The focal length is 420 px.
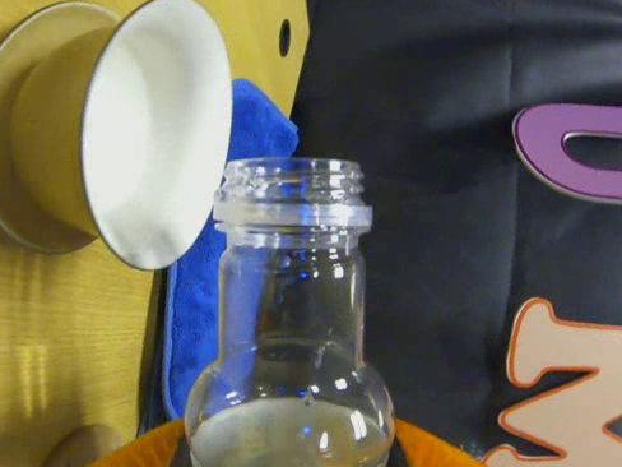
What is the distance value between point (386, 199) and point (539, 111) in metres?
0.325

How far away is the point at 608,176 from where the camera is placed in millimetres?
446

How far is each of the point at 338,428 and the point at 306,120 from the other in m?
0.600

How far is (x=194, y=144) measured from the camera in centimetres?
15.8

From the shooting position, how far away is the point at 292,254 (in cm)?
9.4

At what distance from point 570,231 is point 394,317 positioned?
285 millimetres

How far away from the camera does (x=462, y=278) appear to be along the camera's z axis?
500mm

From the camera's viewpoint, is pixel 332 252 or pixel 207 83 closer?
pixel 332 252

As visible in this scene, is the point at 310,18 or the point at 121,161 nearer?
the point at 121,161

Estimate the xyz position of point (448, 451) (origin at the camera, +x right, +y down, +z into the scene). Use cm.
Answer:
(4.3, 7.6, 10.5)

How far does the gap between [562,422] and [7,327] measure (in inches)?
23.56

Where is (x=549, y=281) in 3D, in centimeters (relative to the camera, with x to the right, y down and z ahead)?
(32.1, 7.1, 47.3)

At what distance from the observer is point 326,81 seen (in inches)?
25.71

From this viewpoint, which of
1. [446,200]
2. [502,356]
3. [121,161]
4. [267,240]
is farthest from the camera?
[446,200]

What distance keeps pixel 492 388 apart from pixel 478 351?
60mm

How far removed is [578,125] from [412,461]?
0.653 metres

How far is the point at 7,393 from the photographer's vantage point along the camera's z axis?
0.143 m

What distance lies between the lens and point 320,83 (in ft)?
2.143

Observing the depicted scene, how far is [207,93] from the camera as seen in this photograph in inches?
6.04

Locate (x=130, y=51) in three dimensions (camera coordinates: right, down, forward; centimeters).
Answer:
(-6.0, -7.0, 11.5)

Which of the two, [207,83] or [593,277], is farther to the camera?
[593,277]

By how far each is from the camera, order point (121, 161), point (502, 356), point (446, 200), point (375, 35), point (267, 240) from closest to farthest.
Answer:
1. point (267, 240)
2. point (121, 161)
3. point (502, 356)
4. point (446, 200)
5. point (375, 35)

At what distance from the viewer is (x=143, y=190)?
142 mm
